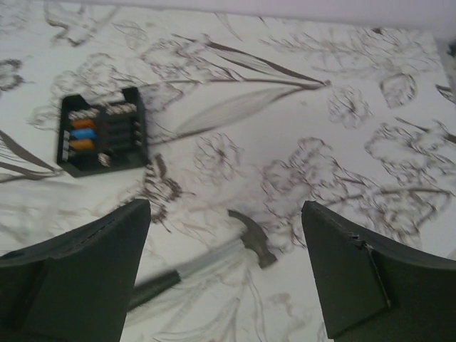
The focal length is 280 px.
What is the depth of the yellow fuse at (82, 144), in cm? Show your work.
Actual size ≈ 2.2 cm
Edges: (70, 145), (93, 144)
Size in pixels = √((93 - 70)² + (145 - 144)²) = 23 px
Depth = focal length · actual size / size in pixels = 280 · 2.2 / 23 = 26.8 cm
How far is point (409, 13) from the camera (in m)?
0.400
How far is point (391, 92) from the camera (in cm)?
35.6
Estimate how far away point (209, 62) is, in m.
0.374
